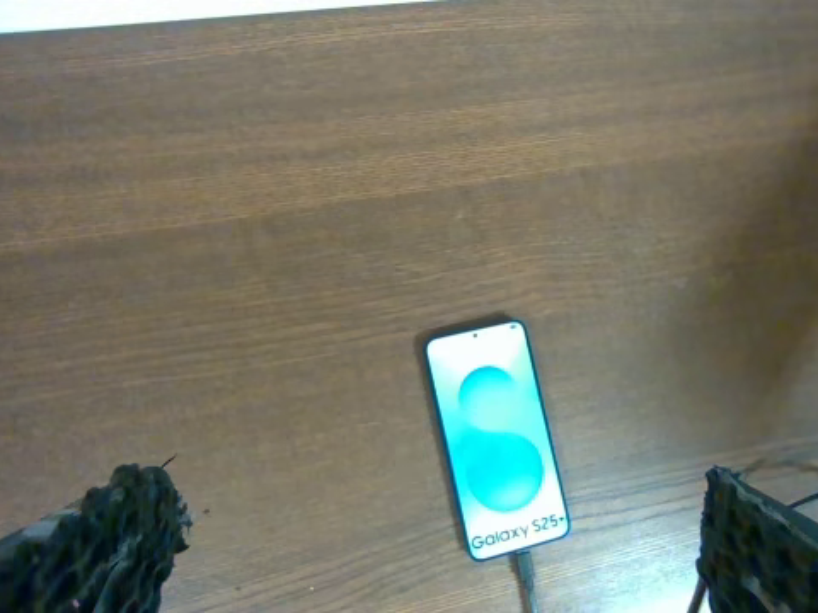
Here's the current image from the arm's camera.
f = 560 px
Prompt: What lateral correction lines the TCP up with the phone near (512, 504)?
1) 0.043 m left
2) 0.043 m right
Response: 2

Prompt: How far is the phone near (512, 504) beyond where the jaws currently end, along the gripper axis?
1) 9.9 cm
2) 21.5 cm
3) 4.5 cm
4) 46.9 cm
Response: 2

